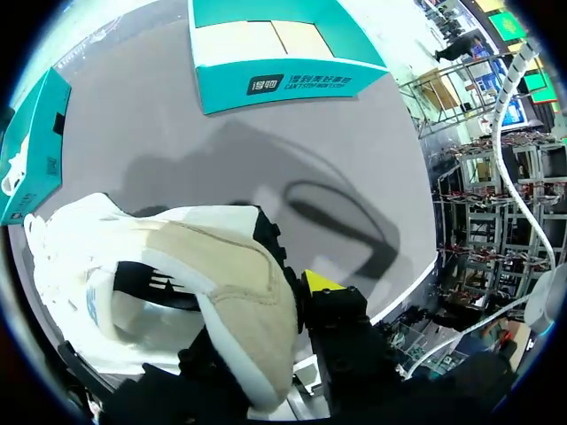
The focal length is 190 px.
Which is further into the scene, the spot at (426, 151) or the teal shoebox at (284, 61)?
spot at (426, 151)
